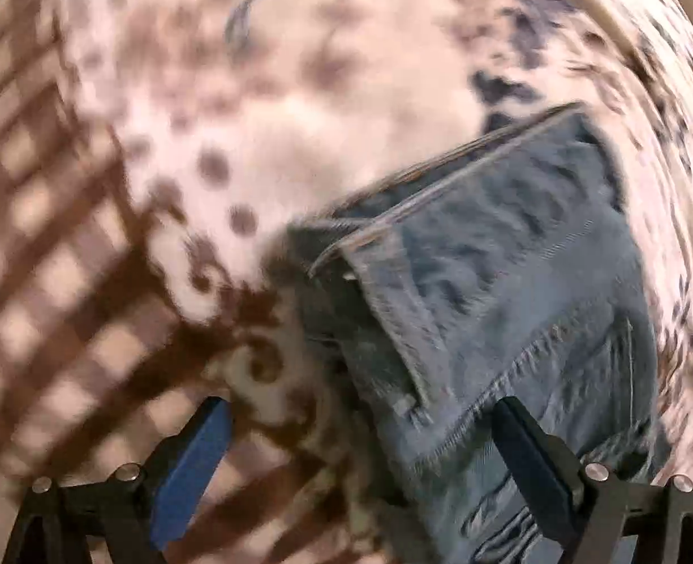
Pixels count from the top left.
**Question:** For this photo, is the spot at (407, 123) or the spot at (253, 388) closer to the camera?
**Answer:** The spot at (253, 388).

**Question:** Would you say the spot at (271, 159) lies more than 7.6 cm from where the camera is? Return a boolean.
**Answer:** True

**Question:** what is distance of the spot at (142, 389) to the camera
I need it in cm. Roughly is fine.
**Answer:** 11 cm.

